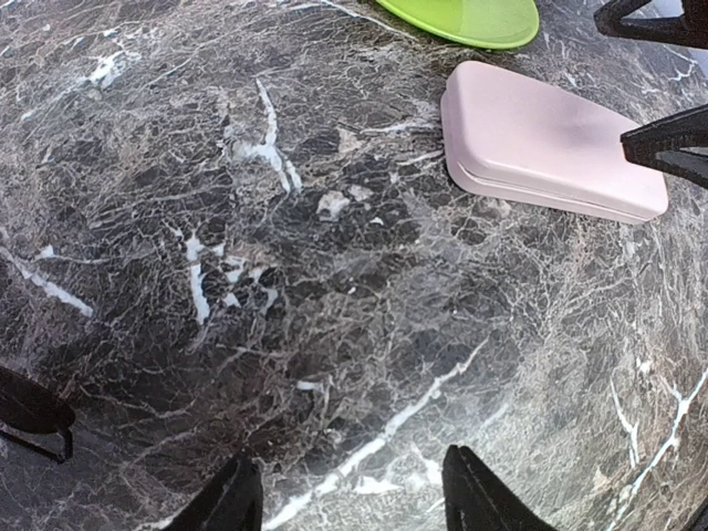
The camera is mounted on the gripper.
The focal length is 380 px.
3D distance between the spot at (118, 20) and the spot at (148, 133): 10 cm
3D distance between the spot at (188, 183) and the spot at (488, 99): 15 cm
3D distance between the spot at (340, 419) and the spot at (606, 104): 30 cm
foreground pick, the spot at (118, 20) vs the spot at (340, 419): The spot at (340, 419)
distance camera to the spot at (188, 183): 17 cm
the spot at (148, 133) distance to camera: 17 cm
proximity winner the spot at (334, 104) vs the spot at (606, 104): The spot at (334, 104)
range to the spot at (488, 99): 17 cm
